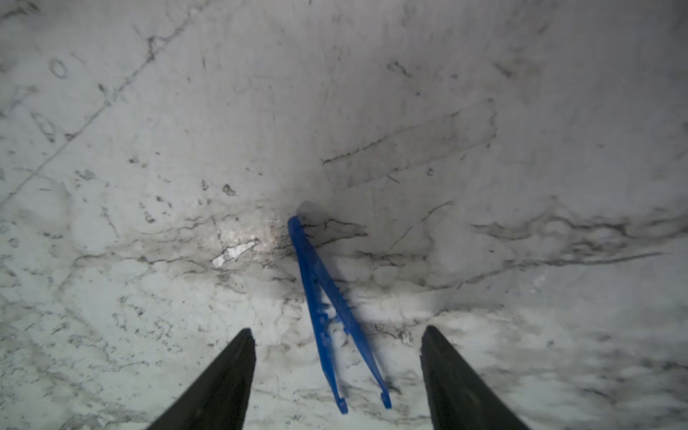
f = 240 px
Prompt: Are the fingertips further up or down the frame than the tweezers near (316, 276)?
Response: down

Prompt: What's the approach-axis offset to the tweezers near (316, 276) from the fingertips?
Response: about 1.4cm

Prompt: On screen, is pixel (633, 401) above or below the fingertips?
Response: below

